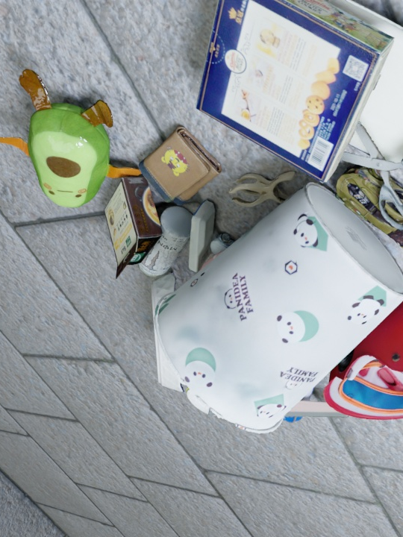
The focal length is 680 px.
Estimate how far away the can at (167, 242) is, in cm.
111.5
